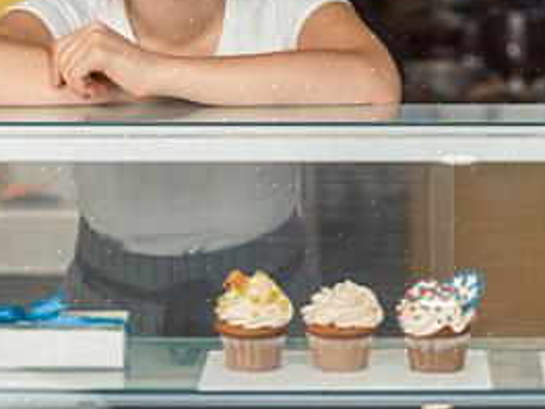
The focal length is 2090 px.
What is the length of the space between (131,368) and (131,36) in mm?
630

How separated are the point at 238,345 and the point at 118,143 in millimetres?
277

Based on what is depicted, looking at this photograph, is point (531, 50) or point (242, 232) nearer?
point (242, 232)

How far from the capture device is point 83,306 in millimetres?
2473

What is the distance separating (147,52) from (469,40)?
16.9 feet

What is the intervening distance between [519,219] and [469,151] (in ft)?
0.56

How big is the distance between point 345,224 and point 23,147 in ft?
1.28

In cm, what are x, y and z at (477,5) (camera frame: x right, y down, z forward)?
(76, -73, 766)

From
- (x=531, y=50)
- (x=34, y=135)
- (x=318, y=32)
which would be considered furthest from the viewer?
(x=531, y=50)

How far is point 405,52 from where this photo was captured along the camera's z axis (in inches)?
296

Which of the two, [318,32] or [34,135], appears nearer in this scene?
[34,135]

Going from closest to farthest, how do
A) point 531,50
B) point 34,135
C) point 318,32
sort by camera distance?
point 34,135, point 318,32, point 531,50

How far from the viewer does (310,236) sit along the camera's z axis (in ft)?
8.03

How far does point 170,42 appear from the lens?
9.42 feet

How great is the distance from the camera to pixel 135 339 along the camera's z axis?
2.46 metres

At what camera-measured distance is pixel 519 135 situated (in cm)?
229

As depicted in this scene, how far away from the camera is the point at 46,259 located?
2508 millimetres

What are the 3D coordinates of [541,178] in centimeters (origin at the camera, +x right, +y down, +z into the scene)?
(31, -3, 240)

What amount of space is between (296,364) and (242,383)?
74 mm

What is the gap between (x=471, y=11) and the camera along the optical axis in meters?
7.64

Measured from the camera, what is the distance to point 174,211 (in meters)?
2.50

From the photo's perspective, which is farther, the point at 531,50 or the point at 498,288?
the point at 531,50

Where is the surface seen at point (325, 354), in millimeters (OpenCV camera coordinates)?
(60, 170, 2388)
